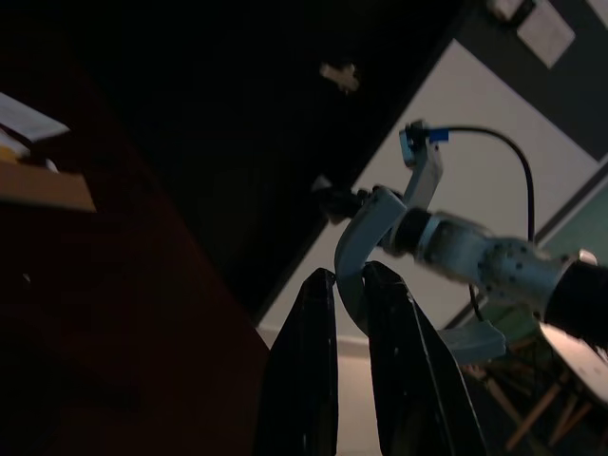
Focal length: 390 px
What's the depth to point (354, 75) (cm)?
92.9 centimetres.
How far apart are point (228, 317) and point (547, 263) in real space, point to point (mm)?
245 millimetres.
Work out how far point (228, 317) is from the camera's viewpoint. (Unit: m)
0.302 metres.
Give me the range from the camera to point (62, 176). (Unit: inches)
14.5 inches.
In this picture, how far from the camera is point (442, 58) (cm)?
86.9 centimetres.
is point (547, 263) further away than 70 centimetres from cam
Nope.
